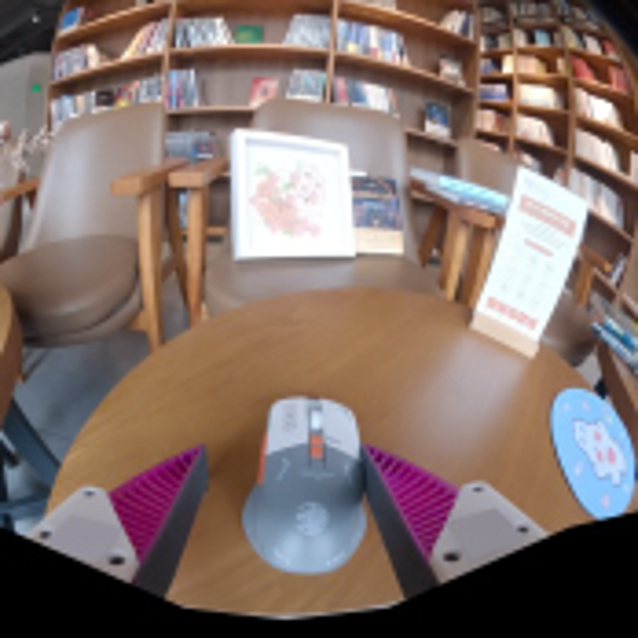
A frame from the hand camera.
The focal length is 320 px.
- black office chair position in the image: not in view
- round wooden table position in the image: (317, 353)
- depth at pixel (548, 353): 0.368 meters
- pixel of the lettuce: lettuce not found
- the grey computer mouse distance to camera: 0.119 meters
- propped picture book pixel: (291, 192)
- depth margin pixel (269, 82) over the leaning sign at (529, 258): 1.137 meters
